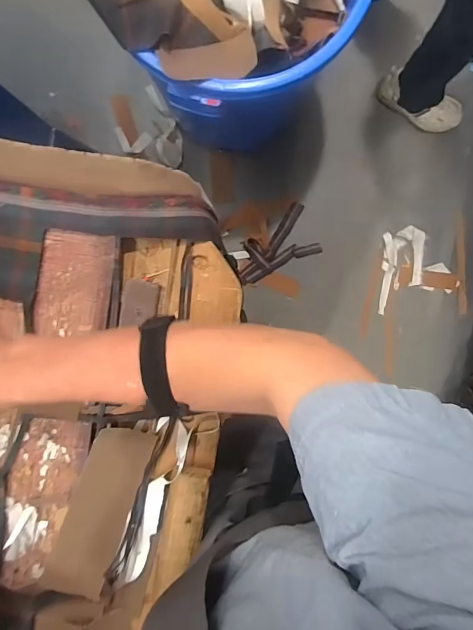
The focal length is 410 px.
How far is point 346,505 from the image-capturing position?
0.218m

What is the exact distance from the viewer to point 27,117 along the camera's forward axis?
1.062 metres

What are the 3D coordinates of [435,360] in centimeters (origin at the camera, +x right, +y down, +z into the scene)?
(70.1, 16.2, 143.4)

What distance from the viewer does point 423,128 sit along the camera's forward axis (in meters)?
1.338

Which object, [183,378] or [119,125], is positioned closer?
[183,378]

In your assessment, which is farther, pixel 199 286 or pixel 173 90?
pixel 173 90

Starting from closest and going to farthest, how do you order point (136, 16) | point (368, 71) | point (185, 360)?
point (185, 360) < point (136, 16) < point (368, 71)

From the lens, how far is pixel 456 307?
1437 millimetres

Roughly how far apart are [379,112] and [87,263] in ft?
4.057

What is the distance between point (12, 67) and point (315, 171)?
3.871 ft

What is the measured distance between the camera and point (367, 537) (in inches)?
7.89

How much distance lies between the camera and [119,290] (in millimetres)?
445

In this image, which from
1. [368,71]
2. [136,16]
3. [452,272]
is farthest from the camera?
[452,272]

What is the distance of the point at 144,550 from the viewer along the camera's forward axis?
1.567ft

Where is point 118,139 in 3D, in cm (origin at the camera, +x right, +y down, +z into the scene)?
(-40.0, -59.5, 137.7)

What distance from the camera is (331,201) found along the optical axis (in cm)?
138.8

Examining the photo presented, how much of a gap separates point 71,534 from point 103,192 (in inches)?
14.71

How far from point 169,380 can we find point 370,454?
15.9 centimetres

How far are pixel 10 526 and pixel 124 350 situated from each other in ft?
0.920

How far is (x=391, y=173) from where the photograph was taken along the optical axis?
1.362m

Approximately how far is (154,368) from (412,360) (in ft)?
4.273

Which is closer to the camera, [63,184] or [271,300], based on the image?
[63,184]

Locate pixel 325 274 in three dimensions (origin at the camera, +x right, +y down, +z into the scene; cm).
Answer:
(31.4, -14.1, 143.7)
